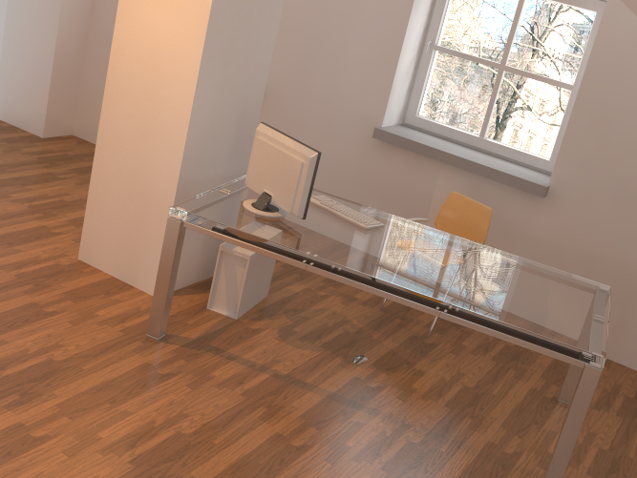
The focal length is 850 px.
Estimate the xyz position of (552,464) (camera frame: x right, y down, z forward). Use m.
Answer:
(1.10, 1.06, 3.97)

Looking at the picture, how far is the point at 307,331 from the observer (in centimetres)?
507

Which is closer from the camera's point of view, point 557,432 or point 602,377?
point 557,432

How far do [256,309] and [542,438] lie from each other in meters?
1.83

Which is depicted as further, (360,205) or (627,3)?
(360,205)

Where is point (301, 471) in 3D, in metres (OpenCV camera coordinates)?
(-0.07, 1.02, 3.77)

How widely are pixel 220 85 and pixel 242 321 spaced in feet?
4.51

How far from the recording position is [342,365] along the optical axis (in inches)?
188

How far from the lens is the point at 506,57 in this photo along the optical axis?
236 inches

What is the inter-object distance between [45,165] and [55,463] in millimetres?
3824

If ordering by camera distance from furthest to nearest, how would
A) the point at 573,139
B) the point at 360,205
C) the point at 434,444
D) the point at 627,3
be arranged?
the point at 573,139 > the point at 360,205 > the point at 627,3 > the point at 434,444

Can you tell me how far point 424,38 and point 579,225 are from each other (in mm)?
1836

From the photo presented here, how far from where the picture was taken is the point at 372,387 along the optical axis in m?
4.61

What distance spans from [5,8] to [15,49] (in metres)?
0.72

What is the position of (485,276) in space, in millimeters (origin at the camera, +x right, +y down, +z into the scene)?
(879, 196, 4429)

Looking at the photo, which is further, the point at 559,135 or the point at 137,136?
the point at 559,135

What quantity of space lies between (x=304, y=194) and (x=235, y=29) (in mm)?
1068

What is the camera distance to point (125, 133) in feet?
16.2

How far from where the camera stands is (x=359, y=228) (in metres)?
4.70

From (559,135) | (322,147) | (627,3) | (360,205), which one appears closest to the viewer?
(627,3)

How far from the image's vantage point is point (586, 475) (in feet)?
14.0

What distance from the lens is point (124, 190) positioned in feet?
16.5

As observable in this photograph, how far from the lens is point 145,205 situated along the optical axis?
16.3ft
